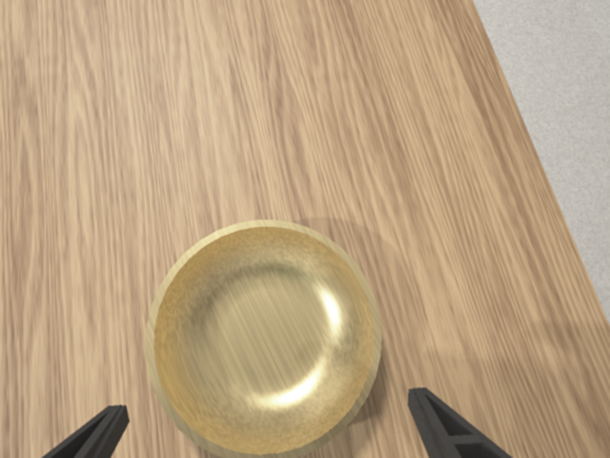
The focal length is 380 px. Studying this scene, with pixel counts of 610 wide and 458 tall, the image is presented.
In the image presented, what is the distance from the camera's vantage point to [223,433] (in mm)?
141

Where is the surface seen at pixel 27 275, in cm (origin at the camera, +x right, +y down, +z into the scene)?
(-12.0, 2.0, 16.5)

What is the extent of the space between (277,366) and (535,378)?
118 millimetres

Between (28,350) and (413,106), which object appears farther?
(413,106)

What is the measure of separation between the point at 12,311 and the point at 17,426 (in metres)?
0.045

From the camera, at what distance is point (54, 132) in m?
0.186

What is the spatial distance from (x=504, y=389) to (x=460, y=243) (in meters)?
0.069

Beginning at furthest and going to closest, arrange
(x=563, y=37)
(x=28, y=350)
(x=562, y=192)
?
(x=563, y=37) → (x=562, y=192) → (x=28, y=350)

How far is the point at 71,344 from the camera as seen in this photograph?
0.522 ft

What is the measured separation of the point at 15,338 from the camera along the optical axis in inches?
6.21

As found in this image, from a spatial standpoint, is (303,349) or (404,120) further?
(404,120)

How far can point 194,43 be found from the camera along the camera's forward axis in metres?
0.210

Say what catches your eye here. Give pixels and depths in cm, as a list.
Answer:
- bowl (263,341): 16.4 cm

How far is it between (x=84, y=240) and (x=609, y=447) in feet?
0.827

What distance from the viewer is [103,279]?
168 millimetres

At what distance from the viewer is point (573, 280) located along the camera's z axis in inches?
7.57

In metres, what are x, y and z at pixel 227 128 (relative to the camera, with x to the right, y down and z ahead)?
(-0.040, -0.052, 0.197)

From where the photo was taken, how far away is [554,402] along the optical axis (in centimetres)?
17.3
